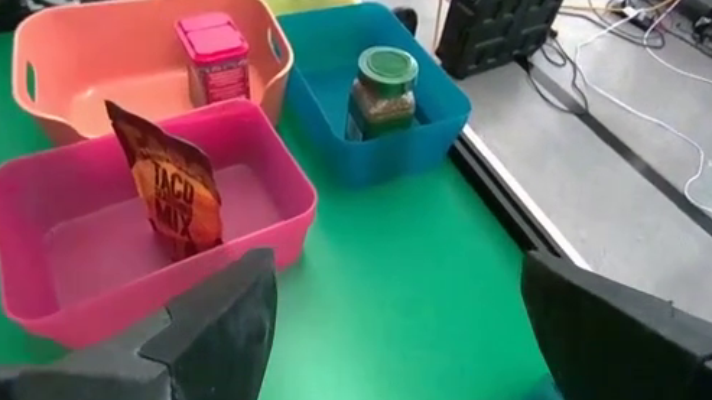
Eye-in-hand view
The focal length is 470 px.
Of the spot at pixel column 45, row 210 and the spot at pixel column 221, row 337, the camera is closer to the spot at pixel column 221, row 337.
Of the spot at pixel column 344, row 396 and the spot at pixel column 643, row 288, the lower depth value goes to the spot at pixel column 344, row 396.
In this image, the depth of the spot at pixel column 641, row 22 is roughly 238.6 cm.
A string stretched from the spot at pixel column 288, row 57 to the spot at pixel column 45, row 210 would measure 21.9 cm.
